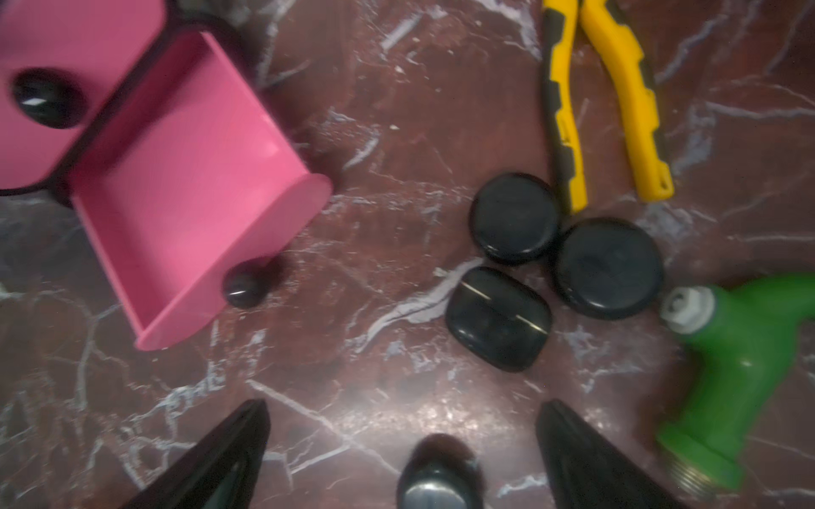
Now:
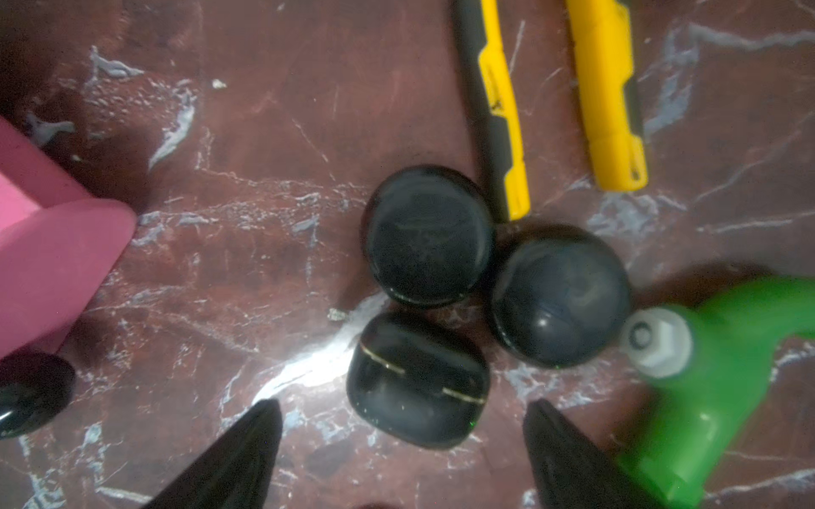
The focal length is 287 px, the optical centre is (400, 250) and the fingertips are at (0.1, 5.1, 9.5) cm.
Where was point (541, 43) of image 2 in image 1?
[599, 111]
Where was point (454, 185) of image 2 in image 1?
[534, 184]
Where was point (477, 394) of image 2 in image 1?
[543, 327]
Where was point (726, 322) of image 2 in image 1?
[752, 297]
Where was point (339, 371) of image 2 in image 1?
[435, 314]
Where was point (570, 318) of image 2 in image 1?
[614, 277]
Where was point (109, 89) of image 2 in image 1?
[333, 127]
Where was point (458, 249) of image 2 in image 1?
[533, 222]
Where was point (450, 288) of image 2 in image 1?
[526, 247]
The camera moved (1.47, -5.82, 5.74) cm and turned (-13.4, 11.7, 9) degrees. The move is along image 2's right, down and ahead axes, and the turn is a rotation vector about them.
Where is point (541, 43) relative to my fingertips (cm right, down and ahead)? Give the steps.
In image 1: (599, 111)
Lens distortion: small, but non-square pixels can throw off triangulation
Depth ≈ 10.3 cm
Right of the camera ≈ 5.1 cm
Down from the camera ≈ -6.9 cm
From the fingertips = (right, down, depth) - fingertips = (5.1, -6.9, 10.3) - (0.1, 5.1, 9.5) = (5.0, -12.0, 0.8) cm
Is that point where the fingertips would close? no
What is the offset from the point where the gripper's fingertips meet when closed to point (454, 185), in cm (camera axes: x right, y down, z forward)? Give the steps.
In image 1: (534, 184)
Lens distortion: small
With the camera's turn undone = (534, 184) rotated by (13.4, -11.7, -9) degrees = (459, 99)
Disparity in y = 99 - 185 = -86 px
Pixels from centre = 99 - 250 = -151 px
Depth = (focal length · move down - pixels from centre · move ahead) / disparity = (287 · (-5.82) - (-151) · 5.74) / (-86) = (-1670.34 - (-866.74)) / (-86) = -803.6 / (-86) = 9.3 cm
Right of the camera = (x - centre x) · depth / focal length = (454 - 400) · 9.3 / 287 = 1.7 cm
Down from the camera = (y - centre y) · depth / focal length = (185 - 250) · 9.3 / 287 = -2.1 cm
From the fingertips = (right, down, depth) - fingertips = (1.7, -2.1, 9.3) - (0.1, 5.1, 9.5) = (1.6, -7.2, -0.2) cm
Is that point where the fingertips would close? no
